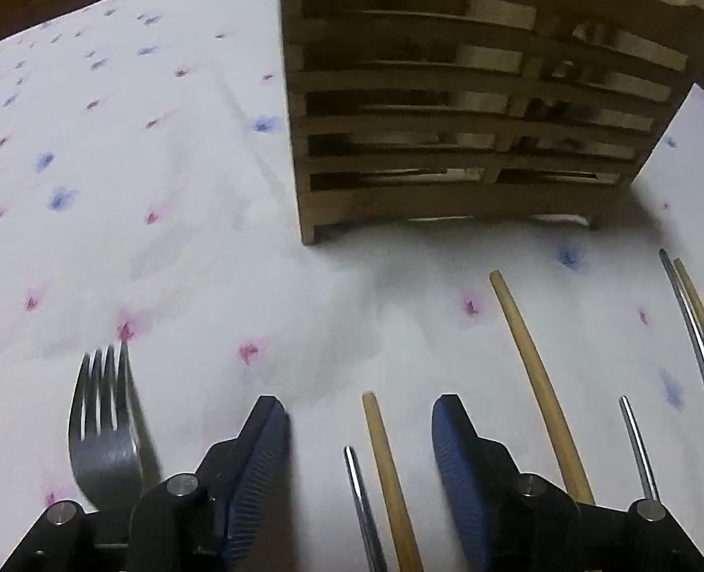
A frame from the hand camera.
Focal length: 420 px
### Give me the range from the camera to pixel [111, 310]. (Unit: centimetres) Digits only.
13.7

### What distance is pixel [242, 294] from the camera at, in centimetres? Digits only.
14.4

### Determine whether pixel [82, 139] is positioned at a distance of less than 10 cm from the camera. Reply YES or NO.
NO

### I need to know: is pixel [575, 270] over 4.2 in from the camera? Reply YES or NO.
YES

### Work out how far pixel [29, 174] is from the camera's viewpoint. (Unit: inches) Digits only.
6.9

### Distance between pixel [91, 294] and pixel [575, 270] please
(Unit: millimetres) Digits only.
192

